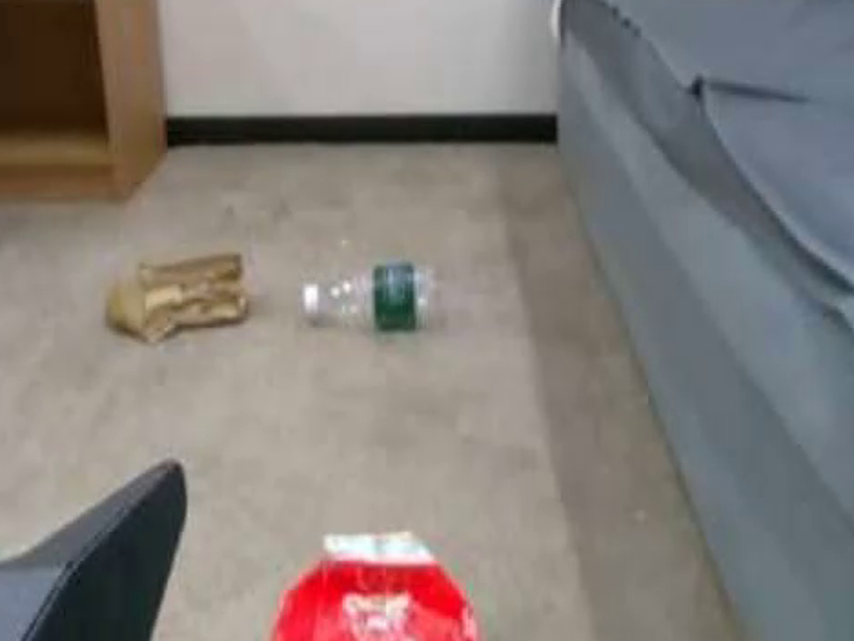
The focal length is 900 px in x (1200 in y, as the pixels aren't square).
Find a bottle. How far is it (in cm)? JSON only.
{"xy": [397, 295], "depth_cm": 116.4}
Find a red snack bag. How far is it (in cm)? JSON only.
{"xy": [374, 632], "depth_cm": 67.3}
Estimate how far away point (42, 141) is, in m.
1.61
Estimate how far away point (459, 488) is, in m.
0.90
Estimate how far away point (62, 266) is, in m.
1.34
